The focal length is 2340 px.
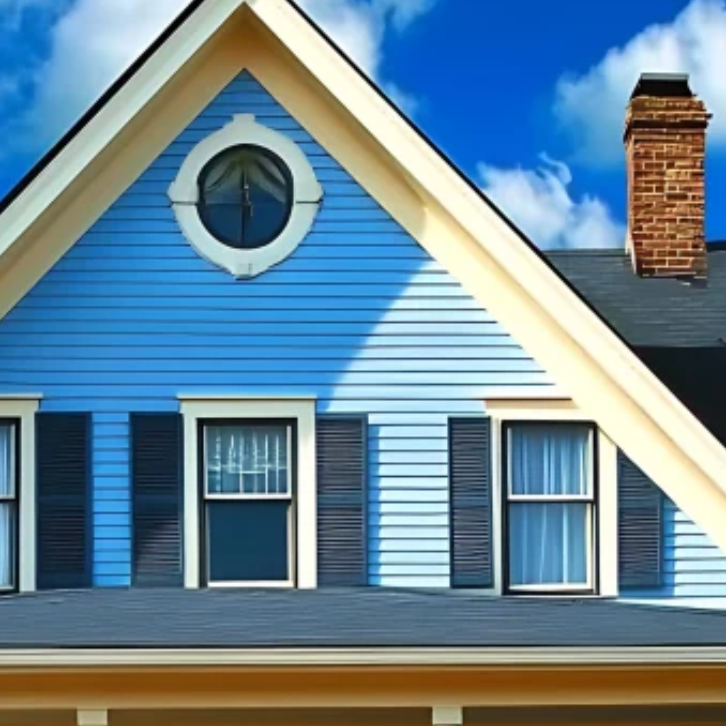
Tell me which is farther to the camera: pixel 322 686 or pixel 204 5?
pixel 204 5

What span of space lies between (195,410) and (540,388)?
2.87 m

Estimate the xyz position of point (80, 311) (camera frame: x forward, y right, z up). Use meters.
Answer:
(19.53, -2.36, 0.43)

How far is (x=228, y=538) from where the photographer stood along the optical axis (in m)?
19.3

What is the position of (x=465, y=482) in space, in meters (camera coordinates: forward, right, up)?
(19.41, 0.85, -0.99)

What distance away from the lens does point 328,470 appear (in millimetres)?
19357

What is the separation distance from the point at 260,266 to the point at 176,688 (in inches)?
186

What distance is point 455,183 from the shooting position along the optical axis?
63.8 ft

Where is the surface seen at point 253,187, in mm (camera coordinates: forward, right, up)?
(19931, -925, 1477)

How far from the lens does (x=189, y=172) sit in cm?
1978

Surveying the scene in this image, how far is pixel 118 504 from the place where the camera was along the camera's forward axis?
63.0 ft

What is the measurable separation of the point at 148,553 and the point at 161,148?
3.42 metres

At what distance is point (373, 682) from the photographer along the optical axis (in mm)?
16281

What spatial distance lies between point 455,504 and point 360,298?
1.91m

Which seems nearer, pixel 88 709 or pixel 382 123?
pixel 88 709

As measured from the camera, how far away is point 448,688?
16.3 metres

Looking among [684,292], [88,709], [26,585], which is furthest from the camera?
[684,292]

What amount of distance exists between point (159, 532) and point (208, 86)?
12.4 ft

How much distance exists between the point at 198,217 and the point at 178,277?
0.53 metres

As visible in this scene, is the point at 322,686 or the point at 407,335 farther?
the point at 407,335

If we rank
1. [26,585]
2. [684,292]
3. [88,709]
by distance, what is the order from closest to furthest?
[88,709] < [26,585] < [684,292]

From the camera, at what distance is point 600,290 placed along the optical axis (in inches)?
895

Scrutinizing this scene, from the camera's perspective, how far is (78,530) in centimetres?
1912
